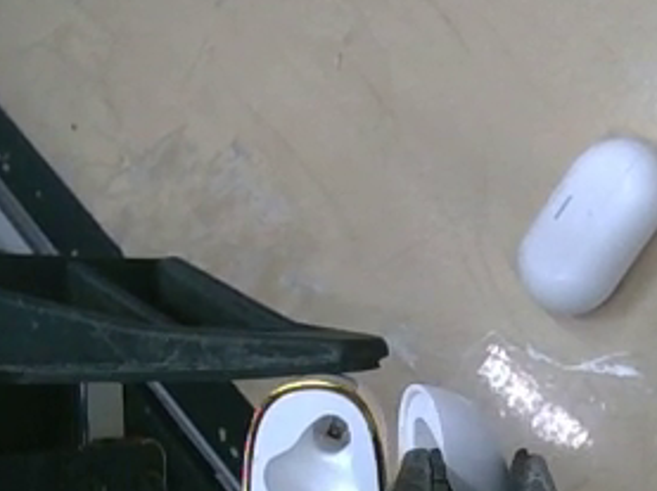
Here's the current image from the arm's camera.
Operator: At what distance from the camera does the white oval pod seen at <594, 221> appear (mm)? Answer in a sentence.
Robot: It's roughly 313 mm from the lens.
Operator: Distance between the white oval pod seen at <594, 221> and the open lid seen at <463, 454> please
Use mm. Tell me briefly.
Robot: roughly 195 mm
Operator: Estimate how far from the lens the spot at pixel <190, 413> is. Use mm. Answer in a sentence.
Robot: The spot at pixel <190, 413> sits about 447 mm away.
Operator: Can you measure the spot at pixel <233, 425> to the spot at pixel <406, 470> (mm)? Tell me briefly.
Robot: Somewhere around 310 mm.
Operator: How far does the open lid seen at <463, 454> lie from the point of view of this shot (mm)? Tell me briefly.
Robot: Depth: 136 mm.
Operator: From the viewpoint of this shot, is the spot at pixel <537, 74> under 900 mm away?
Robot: Yes
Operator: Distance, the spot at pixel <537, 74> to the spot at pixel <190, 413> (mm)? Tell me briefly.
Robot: Close to 221 mm.
